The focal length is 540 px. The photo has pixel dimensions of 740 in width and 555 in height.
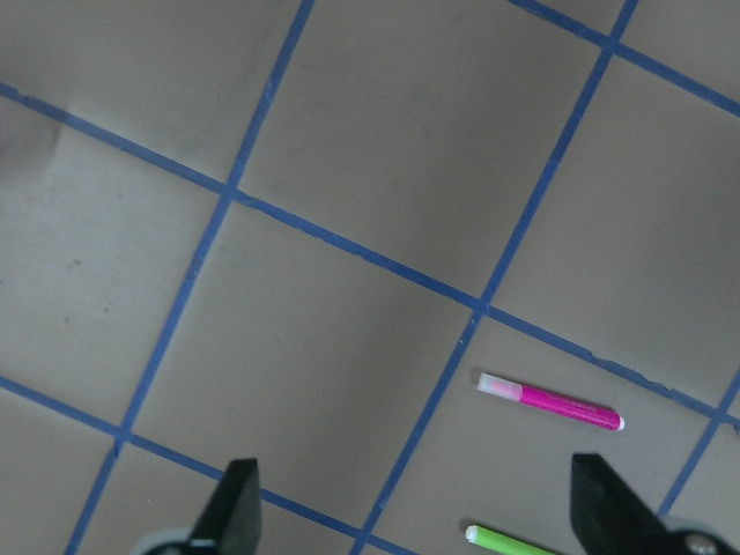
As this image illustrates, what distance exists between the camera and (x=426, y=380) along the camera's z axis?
47.9 centimetres

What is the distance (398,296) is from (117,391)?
26.5 centimetres

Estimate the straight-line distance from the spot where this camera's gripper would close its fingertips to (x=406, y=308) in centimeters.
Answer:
31.1

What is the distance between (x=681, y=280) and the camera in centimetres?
46.6

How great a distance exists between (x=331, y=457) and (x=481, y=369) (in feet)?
0.519

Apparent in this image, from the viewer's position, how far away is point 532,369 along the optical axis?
47.8 cm

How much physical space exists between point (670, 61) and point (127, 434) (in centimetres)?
56.5

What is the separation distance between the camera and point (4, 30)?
1.419ft

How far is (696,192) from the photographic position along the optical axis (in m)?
0.454

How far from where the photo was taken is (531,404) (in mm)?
473

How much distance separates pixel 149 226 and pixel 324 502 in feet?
0.962

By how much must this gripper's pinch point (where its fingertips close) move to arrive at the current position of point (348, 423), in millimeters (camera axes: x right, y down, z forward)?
(-33, 73, 325)

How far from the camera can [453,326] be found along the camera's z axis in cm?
47.1

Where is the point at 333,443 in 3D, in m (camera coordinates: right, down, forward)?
(-0.034, 0.149, 0.488)

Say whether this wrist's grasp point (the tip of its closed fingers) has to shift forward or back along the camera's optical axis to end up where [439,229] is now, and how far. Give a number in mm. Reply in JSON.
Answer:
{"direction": "forward", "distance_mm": 298}

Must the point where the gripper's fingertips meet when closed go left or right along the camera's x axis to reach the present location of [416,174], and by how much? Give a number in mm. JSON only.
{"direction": "right", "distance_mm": 26}

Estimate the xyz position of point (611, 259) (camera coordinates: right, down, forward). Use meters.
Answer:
(0.207, -0.017, 0.463)

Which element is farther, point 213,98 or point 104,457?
point 104,457

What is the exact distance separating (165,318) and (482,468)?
31.5cm

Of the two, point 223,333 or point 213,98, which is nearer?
point 213,98

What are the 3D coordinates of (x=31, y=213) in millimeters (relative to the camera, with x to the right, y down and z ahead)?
(-289, -56, 456)

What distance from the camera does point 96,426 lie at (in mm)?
484

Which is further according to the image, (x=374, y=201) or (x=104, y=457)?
(x=104, y=457)

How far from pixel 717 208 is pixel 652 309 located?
0.100 metres

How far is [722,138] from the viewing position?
1.467 feet
